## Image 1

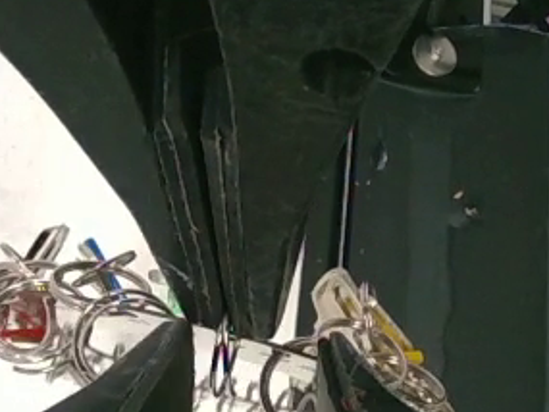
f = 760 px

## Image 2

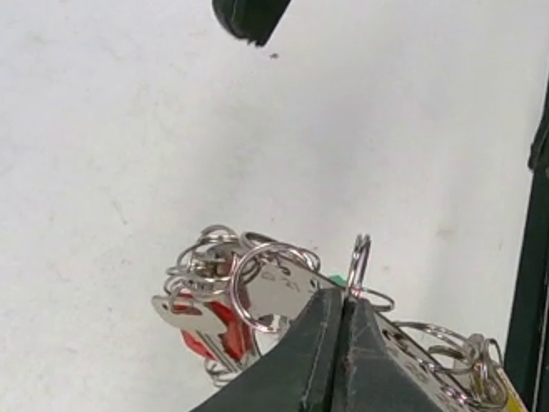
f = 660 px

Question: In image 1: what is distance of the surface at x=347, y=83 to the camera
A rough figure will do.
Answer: 7 centimeters.

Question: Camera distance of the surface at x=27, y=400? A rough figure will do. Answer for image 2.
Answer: 43 centimeters.

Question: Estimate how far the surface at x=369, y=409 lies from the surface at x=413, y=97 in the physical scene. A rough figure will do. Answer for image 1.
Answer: 42 centimeters.

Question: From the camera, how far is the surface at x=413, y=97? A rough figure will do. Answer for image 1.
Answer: 50 centimeters.

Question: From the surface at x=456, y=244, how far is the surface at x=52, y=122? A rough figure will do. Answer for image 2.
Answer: 34 centimeters.

